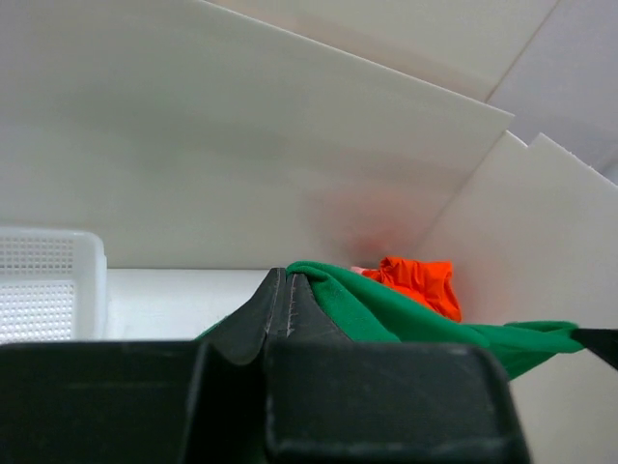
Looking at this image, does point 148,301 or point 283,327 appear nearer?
point 283,327

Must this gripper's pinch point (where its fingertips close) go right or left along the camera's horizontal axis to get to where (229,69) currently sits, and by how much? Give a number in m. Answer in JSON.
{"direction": "left", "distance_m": 0.107}

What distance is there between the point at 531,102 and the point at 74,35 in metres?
0.939

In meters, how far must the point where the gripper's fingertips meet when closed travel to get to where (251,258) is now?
0.781

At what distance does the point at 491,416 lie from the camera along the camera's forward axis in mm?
30

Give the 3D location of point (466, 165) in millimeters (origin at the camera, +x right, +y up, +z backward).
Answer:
(407, 172, -930)

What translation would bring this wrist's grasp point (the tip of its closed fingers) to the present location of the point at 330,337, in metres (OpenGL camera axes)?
(0.012, -0.005, 0.069)

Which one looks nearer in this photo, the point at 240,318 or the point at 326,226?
the point at 240,318

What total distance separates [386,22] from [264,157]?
323mm

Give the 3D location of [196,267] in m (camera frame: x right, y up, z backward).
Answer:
(-0.244, -0.073, -0.879)

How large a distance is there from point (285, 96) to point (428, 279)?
0.577 m

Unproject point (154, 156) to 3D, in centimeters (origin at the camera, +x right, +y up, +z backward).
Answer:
(-25.4, 13.7, -65.1)

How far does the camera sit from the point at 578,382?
0.723m

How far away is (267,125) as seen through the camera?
0.678 meters

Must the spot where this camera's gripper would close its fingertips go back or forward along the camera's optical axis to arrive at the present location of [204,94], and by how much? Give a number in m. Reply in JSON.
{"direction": "forward", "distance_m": 0.452}

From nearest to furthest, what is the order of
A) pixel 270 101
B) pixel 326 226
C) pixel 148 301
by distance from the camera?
pixel 270 101 < pixel 148 301 < pixel 326 226

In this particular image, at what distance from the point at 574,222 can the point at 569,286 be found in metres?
0.127

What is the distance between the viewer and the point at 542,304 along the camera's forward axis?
78.9 centimetres

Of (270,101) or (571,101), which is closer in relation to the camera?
(270,101)

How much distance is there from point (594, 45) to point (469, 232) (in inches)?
19.19

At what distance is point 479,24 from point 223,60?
0.508 meters

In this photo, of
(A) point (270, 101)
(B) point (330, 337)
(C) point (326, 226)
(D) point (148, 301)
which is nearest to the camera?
(B) point (330, 337)

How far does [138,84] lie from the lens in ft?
1.836

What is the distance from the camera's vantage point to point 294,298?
0.360 feet

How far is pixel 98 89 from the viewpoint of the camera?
1.795ft

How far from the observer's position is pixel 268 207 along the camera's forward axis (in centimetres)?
82.2

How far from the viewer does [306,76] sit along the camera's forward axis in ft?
2.090
